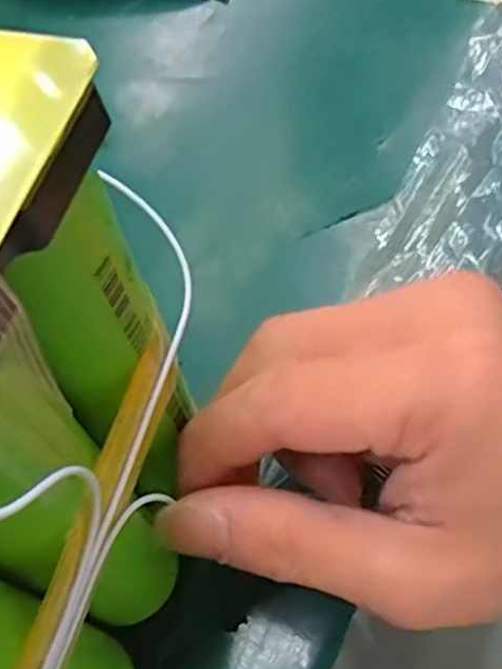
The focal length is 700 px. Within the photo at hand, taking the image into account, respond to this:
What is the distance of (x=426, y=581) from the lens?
150 mm

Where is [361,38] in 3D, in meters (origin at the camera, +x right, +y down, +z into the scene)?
(0.050, -0.130, 0.333)

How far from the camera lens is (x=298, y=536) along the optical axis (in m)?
0.156

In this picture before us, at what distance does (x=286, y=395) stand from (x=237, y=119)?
226 mm

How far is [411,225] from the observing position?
26.1 cm

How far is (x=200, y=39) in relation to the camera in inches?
13.65

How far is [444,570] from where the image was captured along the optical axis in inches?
5.86

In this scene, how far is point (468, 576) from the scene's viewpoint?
0.486ft

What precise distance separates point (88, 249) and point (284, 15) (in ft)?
0.855

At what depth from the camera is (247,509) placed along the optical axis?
0.525ft

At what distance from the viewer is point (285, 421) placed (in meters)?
0.153

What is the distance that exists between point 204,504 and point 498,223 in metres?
0.160

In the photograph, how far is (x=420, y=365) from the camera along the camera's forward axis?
0.141m

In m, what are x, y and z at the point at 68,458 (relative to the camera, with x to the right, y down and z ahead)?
(-0.033, 0.023, 0.124)

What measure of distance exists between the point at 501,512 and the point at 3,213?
11.2 centimetres

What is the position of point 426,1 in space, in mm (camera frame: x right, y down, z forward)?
(78, -144, 332)
